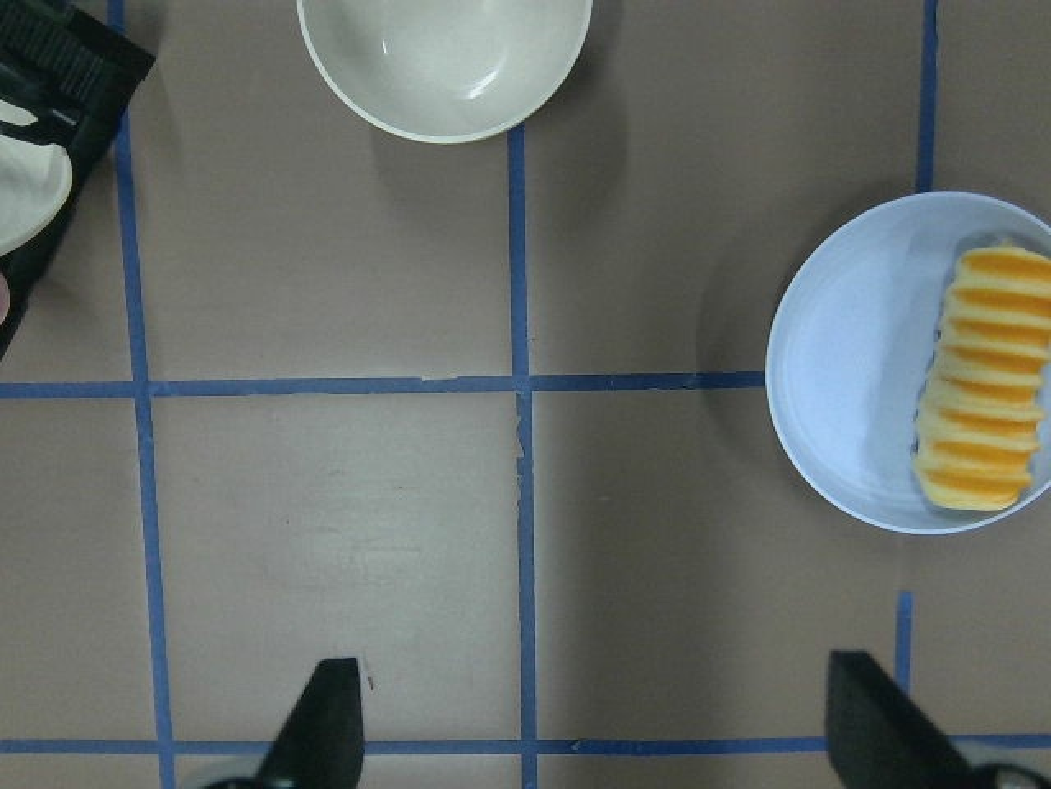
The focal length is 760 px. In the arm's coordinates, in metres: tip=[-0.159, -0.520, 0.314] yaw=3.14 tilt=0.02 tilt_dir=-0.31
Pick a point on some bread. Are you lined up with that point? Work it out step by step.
Bread: at (979, 415)
Where the gripper would land: (561, 439)
Gap right in the image ≈ 0.241 m
Gap up in the image ≈ 0.017 m
Image right, in the arm's axes = (cos(yaw), sin(yaw)) = (cos(3.14), sin(3.14)) = (-1.000, 0.002)
Image up, in the arm's axes = (-sin(yaw), cos(yaw)) = (-0.002, -1.000)
Move = gap right · image right + gap up · image up = 0.241 · (-1.000, 0.002) + 0.017 · (-0.002, -1.000) = (-0.241, -0.017) m
New position = tip + move = (-0.159, -0.520) + (-0.241, -0.017) = (-0.400, -0.537) m
Length of the move = √((-0.241)² + (-0.017)²) = 0.242 m
Lined up (within 0.02 m)? 0.242 ≥ 0.02, so no
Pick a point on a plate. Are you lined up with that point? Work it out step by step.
Plate: at (856, 321)
Where the gripper would land: (561, 439)
Gap right in the image ≈ 0.181 m
Gap up in the image ≈ 0.071 m
Image right, in the arm's axes = (cos(yaw), sin(yaw)) = (cos(3.14), sin(3.14)) = (-1.000, 0.002)
Image up, in the arm's axes = (-sin(yaw), cos(yaw)) = (-0.002, -1.000)
Move = gap right · image right + gap up · image up = 0.181 · (-1.000, 0.002) + 0.071 · (-0.002, -1.000) = (-0.181, -0.071) m
New position = tip + move = (-0.159, -0.520) + (-0.181, -0.071) = (-0.340, -0.591) m
Length of the move = √((-0.181)² + (-0.071)²) = 0.194 m
Lined up (within 0.02 m)? 0.194 ≥ 0.02, so no
